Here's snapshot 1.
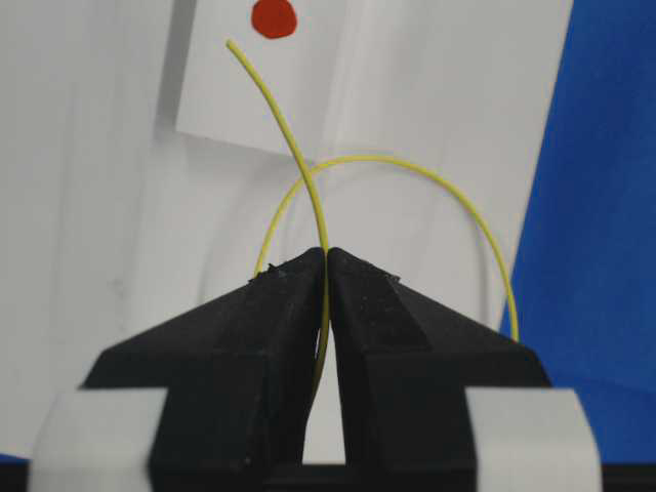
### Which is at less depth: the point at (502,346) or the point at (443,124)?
the point at (502,346)

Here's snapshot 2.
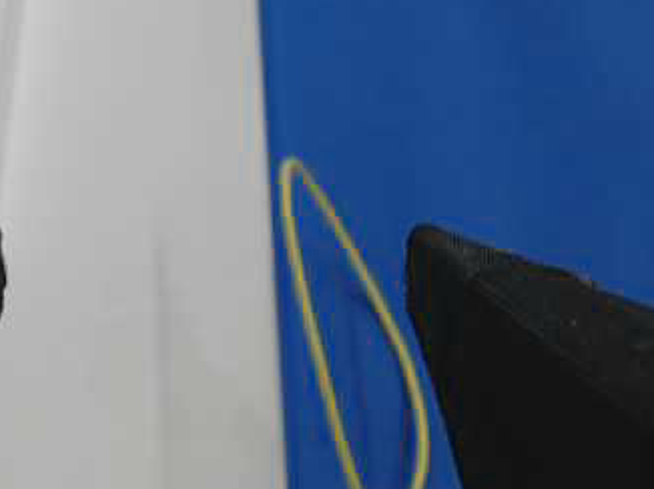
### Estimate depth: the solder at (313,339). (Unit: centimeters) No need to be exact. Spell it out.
thirty-five centimetres

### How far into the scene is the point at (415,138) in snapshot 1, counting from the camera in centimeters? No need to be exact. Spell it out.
twenty-six centimetres

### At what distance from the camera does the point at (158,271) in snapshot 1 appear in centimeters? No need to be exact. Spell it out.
twenty-six centimetres

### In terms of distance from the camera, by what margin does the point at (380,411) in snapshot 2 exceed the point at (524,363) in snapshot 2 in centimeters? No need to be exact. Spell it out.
twenty-three centimetres

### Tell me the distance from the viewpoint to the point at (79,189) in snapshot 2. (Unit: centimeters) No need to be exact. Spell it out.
thirty-seven centimetres

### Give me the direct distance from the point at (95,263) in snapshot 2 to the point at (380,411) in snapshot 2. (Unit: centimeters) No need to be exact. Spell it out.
nine centimetres

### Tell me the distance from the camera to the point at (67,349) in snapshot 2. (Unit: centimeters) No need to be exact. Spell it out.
thirty-four centimetres

